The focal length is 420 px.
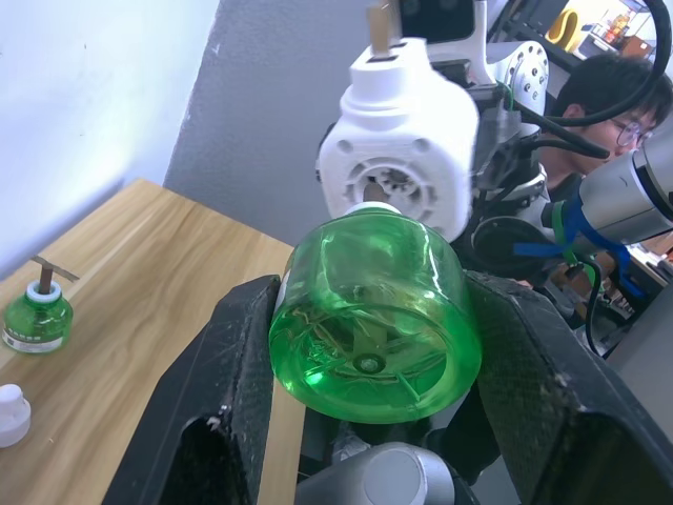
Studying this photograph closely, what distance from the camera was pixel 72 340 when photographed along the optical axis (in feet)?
1.14

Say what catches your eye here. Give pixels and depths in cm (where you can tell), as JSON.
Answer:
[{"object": "green bottle", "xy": [370, 315], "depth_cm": 8.0}, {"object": "small white cap", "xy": [11, 410]}, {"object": "heater", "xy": [406, 158], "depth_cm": 12.7}, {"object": "person", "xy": [604, 106]}]

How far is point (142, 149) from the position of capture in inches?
24.24

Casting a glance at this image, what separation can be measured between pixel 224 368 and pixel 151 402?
0.01m

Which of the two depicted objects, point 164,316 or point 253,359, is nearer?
point 253,359

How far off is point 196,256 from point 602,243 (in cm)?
41.7

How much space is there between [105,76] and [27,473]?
0.36 meters

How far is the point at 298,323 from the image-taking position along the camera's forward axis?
84 millimetres

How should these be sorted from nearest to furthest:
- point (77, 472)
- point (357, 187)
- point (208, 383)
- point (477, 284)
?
point (208, 383) → point (477, 284) → point (357, 187) → point (77, 472)

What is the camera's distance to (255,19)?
671mm

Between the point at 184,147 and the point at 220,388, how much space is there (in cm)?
80.5

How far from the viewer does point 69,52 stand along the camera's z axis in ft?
1.16

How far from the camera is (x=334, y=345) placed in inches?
3.47

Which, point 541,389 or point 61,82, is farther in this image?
point 61,82

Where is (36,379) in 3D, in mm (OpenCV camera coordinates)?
(-224, 95, 312)

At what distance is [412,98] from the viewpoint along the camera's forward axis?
12.5 centimetres

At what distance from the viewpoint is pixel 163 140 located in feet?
2.27

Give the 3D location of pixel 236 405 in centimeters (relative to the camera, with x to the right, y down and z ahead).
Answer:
(-1.4, 2.2, 6.0)
